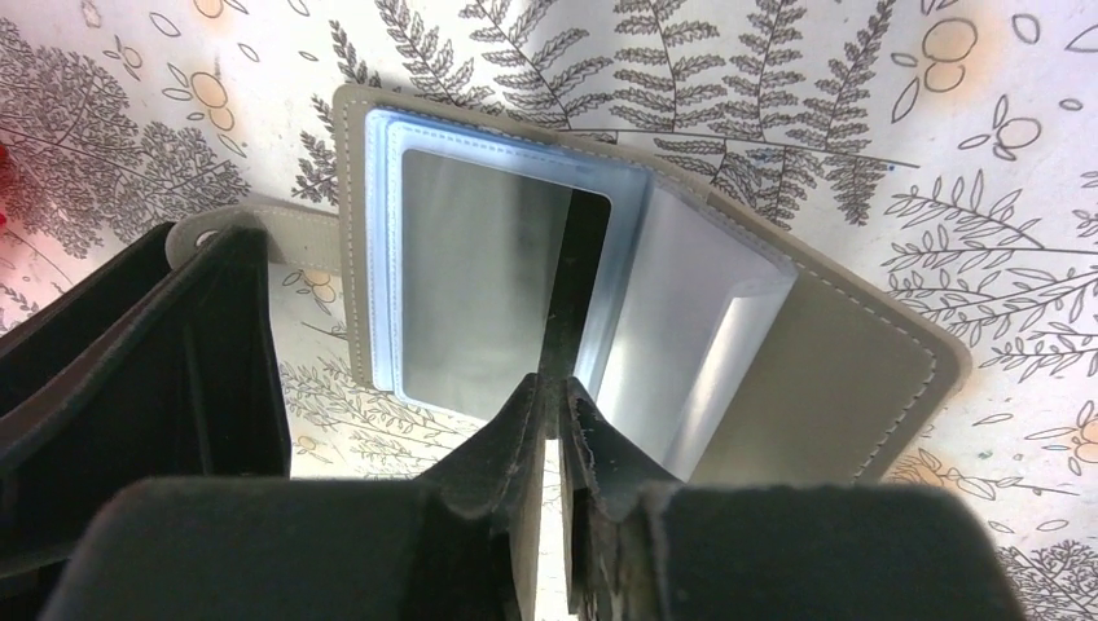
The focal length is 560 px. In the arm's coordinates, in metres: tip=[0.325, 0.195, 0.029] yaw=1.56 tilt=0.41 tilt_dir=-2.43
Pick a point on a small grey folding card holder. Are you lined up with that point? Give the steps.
Small grey folding card holder: pixel (802, 355)
Spot straight below the gripper: (567, 350)
Gap right in the image ≈ 0.060 m
Gap up in the image ≈ 0.019 m
Image right, in the arm's axes = (cos(yaw), sin(yaw)) = (cos(1.56), sin(1.56)) = (0.011, 1.000)
Image up, in the arm's axes = (-sin(yaw), cos(yaw)) = (-1.000, 0.011)
Move = gap right × image right + gap up × image up = 0.060 × (0.011, 1.000) + 0.019 × (-1.000, 0.011) = (-0.018, 0.060) m
Target = tip + move = (0.325, 0.195) + (-0.018, 0.060) = (0.307, 0.255) m
Length of the move = √((-0.018)² + 0.060²) = 0.063 m
Lined up (within 0.02 m)? 0.063 ≥ 0.02, so no
